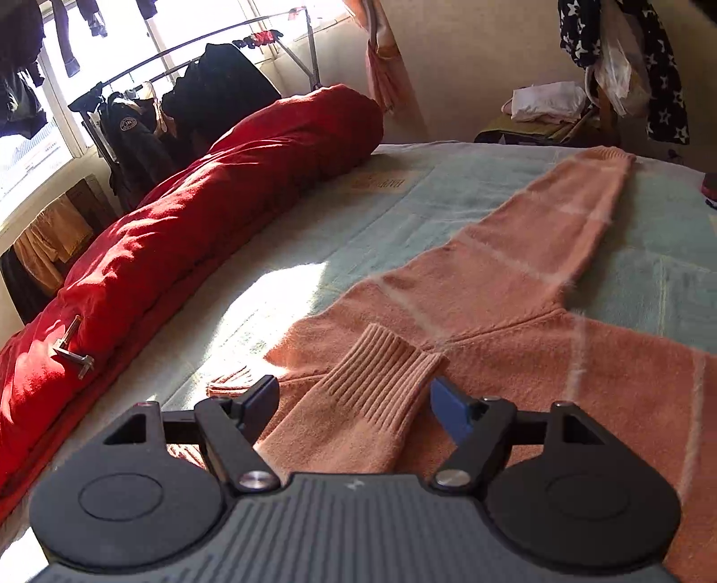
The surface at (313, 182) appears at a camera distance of 0.612 metres.
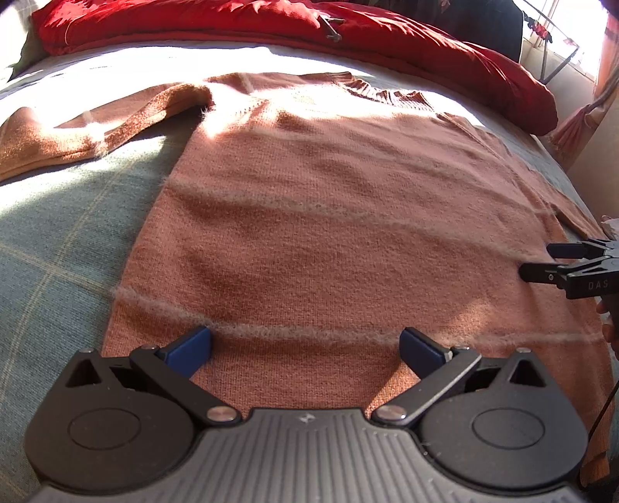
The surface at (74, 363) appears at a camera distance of 0.068 metres.
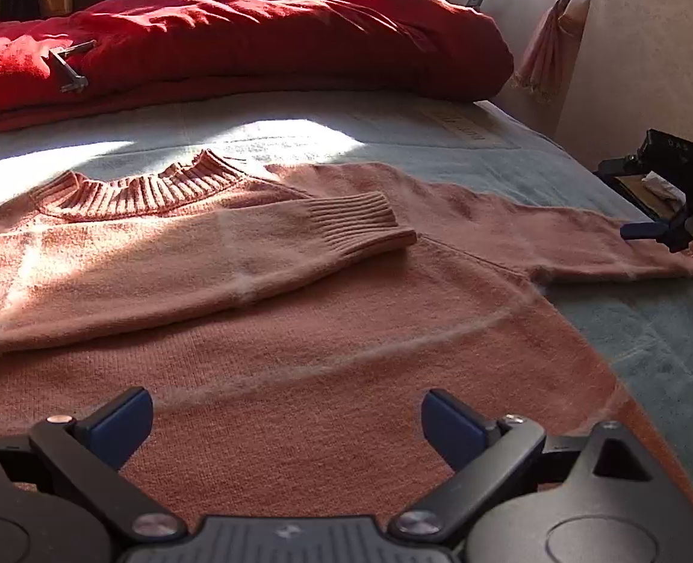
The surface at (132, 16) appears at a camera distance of 0.564 metres.
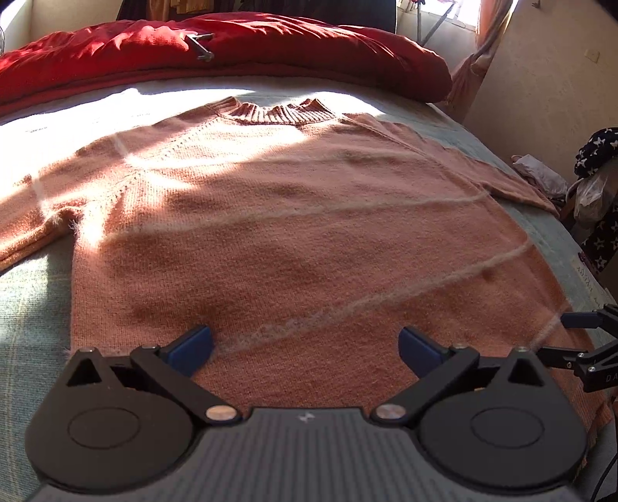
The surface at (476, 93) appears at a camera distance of 1.477 metres.
